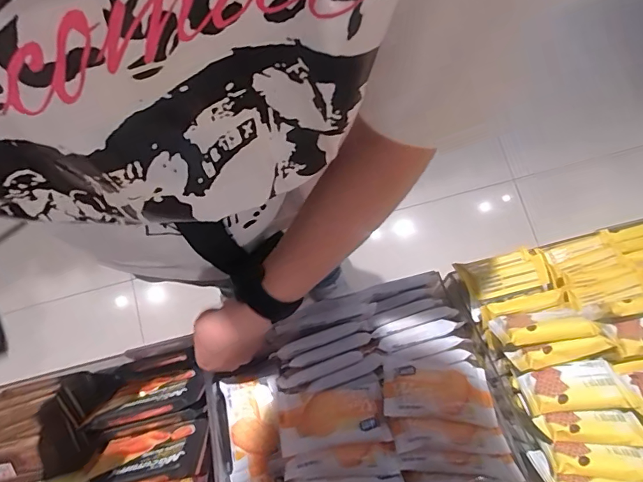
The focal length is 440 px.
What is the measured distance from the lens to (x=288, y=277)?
0.36 m

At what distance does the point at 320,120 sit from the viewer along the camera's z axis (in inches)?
9.44

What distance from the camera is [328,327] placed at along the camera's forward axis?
1.596 feet

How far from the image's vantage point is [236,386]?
0.51 metres

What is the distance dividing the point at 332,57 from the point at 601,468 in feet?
1.39

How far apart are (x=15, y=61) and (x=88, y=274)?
1278 mm

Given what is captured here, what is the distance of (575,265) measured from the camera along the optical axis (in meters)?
0.52

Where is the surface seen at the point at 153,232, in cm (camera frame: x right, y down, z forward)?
(-14.5, -0.7, 38.1)

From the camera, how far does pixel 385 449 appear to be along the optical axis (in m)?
0.43

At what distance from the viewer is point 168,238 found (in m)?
0.39

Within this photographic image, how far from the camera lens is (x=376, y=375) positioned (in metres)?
0.49

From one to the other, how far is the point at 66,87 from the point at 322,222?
199mm

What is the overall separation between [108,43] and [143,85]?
2.4 cm

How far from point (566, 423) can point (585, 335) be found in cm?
8.7

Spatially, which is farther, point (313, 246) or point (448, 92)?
point (313, 246)

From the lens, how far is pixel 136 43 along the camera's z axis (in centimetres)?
17.5

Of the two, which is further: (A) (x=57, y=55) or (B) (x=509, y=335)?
(B) (x=509, y=335)

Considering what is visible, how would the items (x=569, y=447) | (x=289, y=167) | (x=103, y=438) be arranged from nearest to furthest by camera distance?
(x=289, y=167), (x=569, y=447), (x=103, y=438)

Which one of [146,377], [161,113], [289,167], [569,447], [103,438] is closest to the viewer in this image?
[161,113]

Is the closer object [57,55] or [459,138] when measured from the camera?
[57,55]

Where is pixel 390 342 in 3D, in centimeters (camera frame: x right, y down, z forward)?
(7.7, 11.4, 49.8)

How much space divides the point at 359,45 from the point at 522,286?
1.362ft

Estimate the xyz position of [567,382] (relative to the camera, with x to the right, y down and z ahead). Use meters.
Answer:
(0.239, 0.138, 0.426)
